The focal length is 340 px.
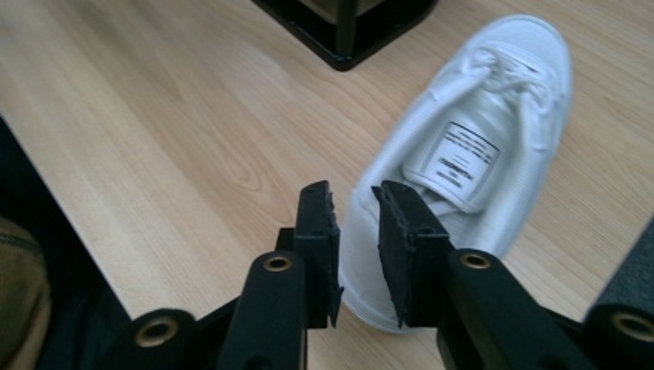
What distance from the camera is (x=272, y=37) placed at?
1.083 ft

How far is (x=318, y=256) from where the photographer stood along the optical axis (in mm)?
75

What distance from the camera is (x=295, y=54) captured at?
32.1 centimetres

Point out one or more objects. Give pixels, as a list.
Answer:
- white lace-up sneaker (465, 154)

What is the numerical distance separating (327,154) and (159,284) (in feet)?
0.50

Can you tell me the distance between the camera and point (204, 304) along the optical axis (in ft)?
0.72

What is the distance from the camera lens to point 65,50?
12.45 inches

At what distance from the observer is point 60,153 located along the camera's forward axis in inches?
10.47

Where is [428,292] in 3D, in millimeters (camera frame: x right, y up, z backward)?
(23, -24, -74)

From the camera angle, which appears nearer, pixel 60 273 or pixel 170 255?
pixel 170 255

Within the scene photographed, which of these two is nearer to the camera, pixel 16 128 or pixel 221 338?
pixel 221 338

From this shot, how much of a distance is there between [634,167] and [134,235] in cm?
39.1

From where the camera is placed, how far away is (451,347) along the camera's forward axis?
0.07 m

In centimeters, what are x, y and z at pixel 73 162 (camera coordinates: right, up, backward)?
(-20.0, 1.8, -26.3)

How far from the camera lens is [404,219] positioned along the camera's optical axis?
0.08 meters

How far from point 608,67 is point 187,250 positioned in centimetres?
40.5

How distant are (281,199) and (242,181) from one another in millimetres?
34

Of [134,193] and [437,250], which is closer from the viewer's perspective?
[437,250]
